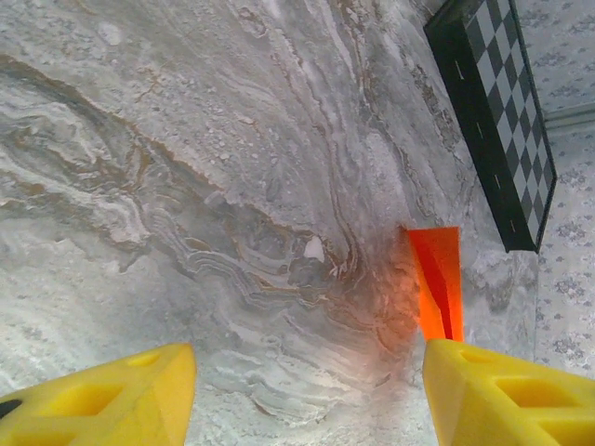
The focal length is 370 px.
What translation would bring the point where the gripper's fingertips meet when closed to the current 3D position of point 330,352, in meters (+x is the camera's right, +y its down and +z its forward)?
(0.021, 0.064, 0.188)

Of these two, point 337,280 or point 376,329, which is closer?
point 337,280

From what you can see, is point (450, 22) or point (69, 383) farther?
point (450, 22)

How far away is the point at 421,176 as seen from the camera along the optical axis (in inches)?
15.05

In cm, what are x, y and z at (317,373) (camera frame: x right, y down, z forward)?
(1.1, 11.1, 27.0)

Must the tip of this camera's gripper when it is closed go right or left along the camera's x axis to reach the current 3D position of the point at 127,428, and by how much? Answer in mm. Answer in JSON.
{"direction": "left", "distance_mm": 31}

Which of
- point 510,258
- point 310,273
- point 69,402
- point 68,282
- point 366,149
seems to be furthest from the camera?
point 510,258

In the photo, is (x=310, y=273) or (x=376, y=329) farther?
(x=376, y=329)

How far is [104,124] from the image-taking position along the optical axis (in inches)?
6.89

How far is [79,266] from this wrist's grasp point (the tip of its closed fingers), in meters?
0.128

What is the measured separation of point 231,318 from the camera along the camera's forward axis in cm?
22.0

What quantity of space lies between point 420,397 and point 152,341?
0.964 feet

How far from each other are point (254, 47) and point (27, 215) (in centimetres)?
16.4

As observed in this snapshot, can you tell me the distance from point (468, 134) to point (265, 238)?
337 millimetres

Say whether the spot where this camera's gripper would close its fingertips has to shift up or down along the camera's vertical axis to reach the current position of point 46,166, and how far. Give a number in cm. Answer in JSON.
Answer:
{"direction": "up", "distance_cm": 6.0}

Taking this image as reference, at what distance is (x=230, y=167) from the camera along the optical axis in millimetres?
223

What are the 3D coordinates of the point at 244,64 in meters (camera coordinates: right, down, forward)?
(-0.037, -0.102, 0.232)

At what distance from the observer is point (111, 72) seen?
17.8 cm

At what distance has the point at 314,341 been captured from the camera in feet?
0.881

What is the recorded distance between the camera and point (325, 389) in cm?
27.5

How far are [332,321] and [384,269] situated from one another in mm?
79

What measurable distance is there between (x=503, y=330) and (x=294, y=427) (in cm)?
42.0

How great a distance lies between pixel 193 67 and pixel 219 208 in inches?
3.24

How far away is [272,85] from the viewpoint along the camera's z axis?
248 millimetres

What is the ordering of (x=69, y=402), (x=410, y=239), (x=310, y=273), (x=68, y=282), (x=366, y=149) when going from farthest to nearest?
(x=410, y=239) → (x=366, y=149) → (x=310, y=273) → (x=68, y=282) → (x=69, y=402)

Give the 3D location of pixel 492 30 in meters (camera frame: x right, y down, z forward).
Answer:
(0.226, -0.229, 0.428)

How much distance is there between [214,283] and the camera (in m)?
0.213
